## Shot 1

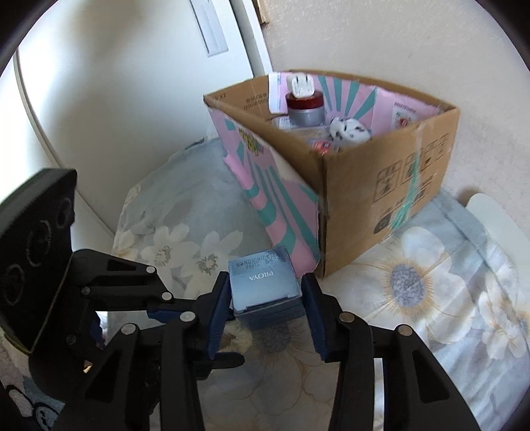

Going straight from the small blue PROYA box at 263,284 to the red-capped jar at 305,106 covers 8.9in.
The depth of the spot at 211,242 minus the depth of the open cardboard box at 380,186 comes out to 4.5in.
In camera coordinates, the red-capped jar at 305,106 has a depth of 9.0in.
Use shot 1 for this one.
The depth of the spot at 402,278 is 4.9in.
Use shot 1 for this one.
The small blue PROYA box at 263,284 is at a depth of 4.3in.
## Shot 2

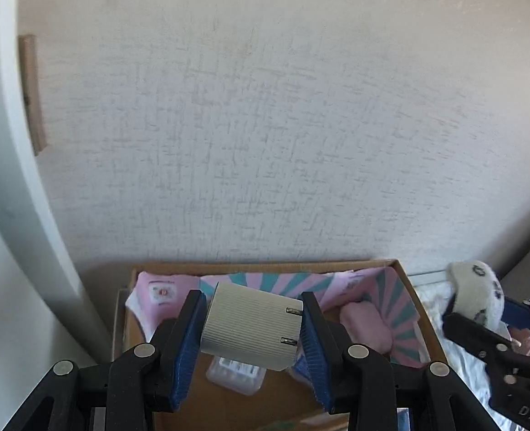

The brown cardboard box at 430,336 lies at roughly 10.4in from the camera.
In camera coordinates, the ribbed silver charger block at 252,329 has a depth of 3.9in.
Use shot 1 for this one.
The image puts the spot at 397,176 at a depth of 3.8in.
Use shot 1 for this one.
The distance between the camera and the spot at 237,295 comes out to 4.1in.
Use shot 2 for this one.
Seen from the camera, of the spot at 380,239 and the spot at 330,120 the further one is the spot at 380,239.
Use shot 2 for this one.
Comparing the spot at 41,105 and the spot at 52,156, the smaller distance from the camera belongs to the spot at 41,105.
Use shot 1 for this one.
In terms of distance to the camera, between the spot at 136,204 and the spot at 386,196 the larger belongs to the spot at 136,204.
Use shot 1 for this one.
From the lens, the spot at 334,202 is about 3.4in away.
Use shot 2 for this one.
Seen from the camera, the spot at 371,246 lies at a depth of 13.2in.
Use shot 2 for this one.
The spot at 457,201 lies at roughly 12.4in from the camera.
